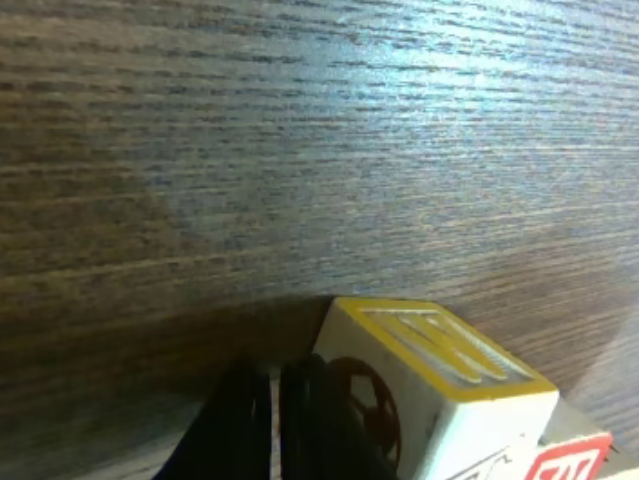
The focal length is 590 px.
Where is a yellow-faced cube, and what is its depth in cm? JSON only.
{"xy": [451, 403], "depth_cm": 8.1}
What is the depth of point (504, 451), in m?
0.093
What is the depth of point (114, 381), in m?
0.086
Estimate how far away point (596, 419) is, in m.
0.190
